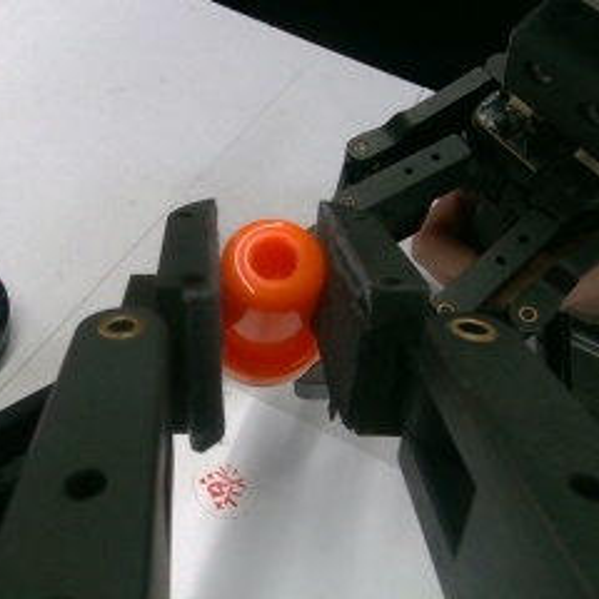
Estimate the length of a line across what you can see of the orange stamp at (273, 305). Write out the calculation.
Real size ≈ 3.2 cm
Opposite edges: (273, 220), (273, 383)
Size in the image = 383 - 220 = 163 px
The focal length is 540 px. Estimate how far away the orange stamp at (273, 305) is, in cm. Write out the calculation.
Distance = focal length · real size / size in the image = 540 · 3.2 / 163 = 10.6 cm
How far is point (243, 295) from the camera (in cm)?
9.9
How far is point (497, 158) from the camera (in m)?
0.168
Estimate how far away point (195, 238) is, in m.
0.096
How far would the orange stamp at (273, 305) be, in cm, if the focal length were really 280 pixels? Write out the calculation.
Distance = focal length · real size / size in the image = 280 · 3.2 / 163 = 5.5 cm
